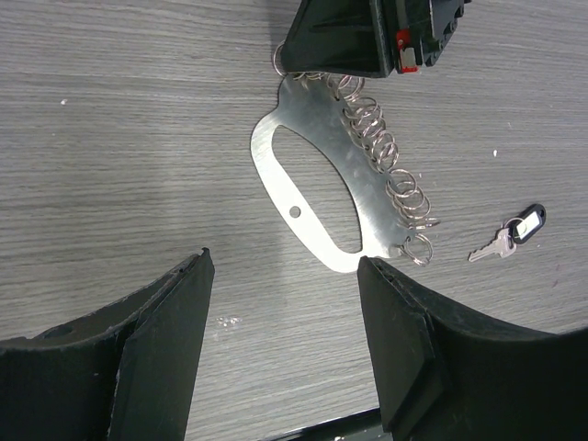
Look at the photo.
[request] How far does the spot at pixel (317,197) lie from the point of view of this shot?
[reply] ~9.7 in
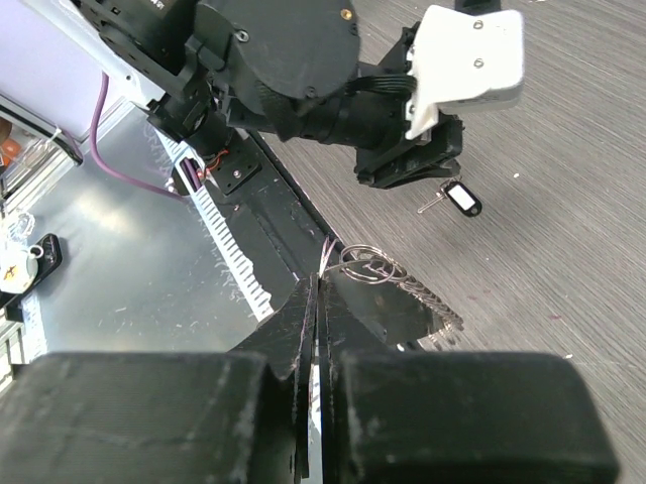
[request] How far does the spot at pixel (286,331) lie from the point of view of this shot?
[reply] ~3.7 in
